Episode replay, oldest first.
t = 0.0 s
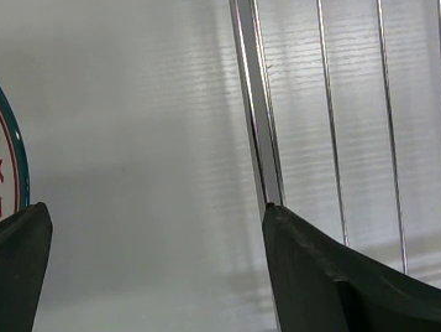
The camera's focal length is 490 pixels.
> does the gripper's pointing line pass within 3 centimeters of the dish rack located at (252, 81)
Nope
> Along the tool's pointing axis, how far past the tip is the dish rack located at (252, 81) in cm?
Looks like 11.1 centimeters.
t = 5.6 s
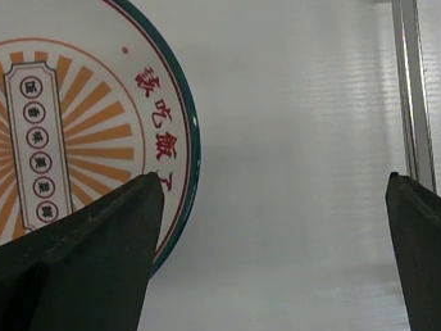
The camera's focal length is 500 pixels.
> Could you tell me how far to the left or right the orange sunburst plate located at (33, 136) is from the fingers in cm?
From here, 13.7 centimeters to the left.
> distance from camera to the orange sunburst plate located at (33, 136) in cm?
Close to 27.7 centimeters.
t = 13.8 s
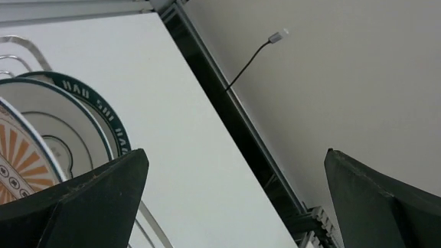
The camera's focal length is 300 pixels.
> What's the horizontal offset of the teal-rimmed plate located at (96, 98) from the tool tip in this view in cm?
Probably 14.6 centimeters to the left.
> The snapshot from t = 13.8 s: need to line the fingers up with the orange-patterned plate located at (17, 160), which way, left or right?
From what I can see, left.
